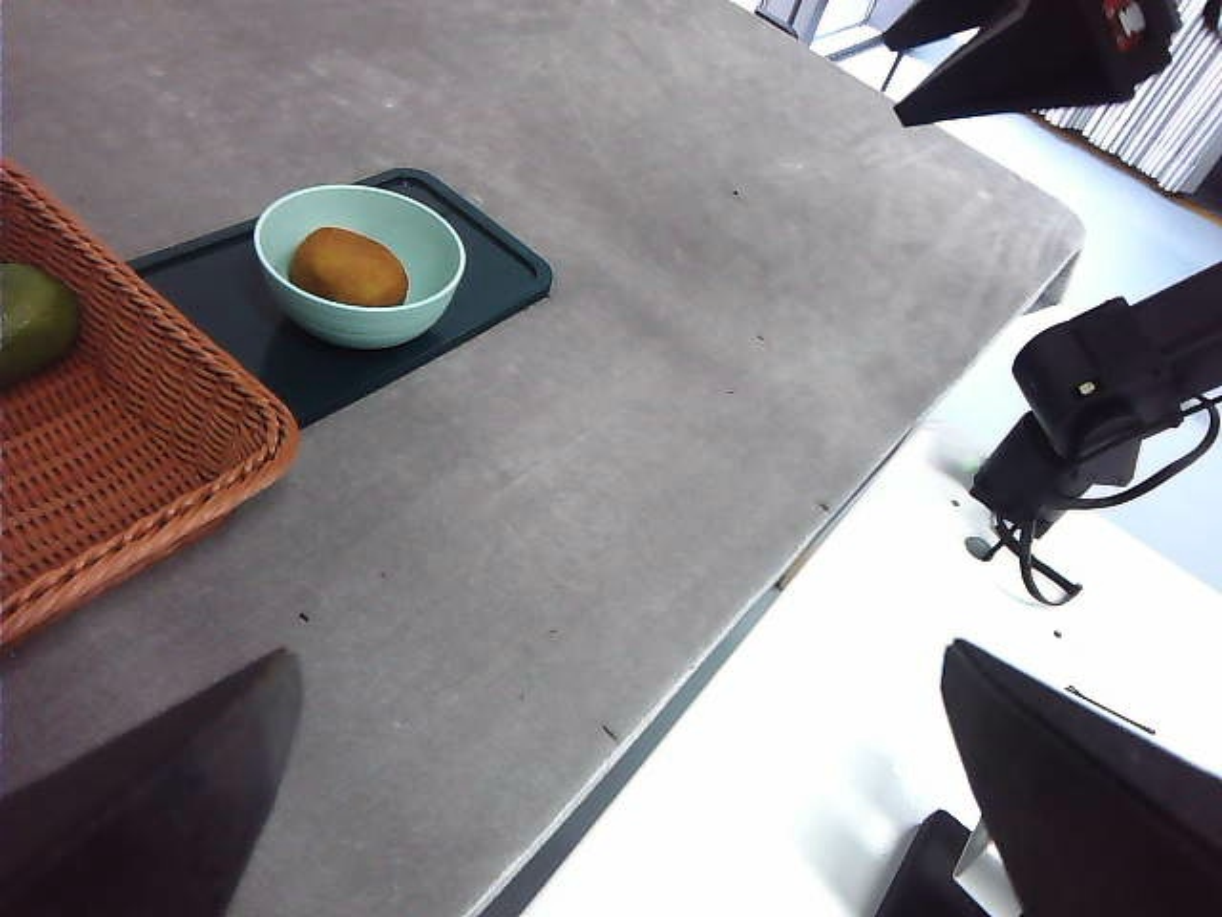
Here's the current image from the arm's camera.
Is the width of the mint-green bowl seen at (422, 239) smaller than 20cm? Yep.
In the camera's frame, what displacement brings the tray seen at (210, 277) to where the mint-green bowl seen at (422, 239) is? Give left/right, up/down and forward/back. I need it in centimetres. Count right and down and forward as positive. [13.0, -2.9, 1.5]
